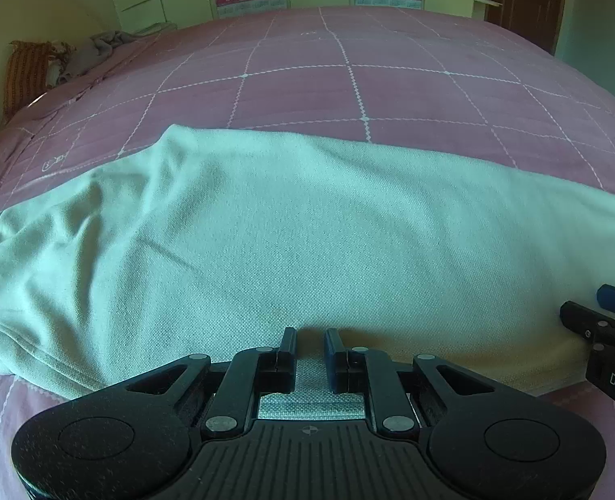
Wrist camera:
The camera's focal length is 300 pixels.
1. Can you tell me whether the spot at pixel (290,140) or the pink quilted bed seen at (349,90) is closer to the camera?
The spot at pixel (290,140).
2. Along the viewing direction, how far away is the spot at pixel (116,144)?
~350 millimetres.
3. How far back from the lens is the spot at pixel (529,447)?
~41 millimetres.
